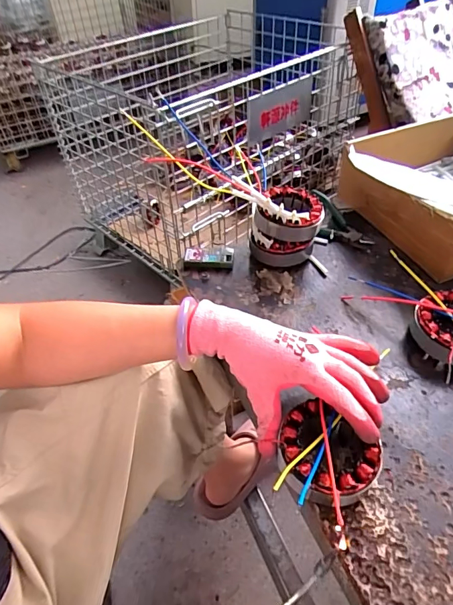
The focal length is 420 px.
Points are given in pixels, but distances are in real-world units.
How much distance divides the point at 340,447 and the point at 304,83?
1.08 metres

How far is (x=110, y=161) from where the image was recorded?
126.2 cm

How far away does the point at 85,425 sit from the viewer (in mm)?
414

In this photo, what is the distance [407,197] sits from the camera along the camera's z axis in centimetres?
52.3

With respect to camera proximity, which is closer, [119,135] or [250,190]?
[250,190]

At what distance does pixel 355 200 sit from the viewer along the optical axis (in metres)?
0.63

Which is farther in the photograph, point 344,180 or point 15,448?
point 344,180

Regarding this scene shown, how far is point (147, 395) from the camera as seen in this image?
1.445 ft

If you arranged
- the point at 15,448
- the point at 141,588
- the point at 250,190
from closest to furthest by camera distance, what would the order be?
the point at 15,448, the point at 250,190, the point at 141,588

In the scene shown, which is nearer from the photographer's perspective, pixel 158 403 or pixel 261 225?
pixel 158 403

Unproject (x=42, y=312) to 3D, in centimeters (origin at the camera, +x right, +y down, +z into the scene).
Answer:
(-17.2, 0.9, 39.4)

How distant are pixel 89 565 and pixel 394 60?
1311 mm

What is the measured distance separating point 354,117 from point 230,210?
0.56 meters

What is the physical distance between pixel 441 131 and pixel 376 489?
0.58 m

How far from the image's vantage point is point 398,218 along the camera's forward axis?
56.8 centimetres

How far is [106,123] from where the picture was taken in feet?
3.85

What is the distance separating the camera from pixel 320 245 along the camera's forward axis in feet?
1.97

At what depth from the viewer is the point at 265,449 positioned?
36.8 centimetres

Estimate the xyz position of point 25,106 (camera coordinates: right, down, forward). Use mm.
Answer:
(-882, -858, 1839)

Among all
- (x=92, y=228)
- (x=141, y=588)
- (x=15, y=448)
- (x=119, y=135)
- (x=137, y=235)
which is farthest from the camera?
(x=92, y=228)

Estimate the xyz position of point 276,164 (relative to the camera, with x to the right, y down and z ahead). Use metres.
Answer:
(0.158, -0.435, 1.327)

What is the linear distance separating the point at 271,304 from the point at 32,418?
0.951 ft

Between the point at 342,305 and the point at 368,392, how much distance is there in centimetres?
16.9
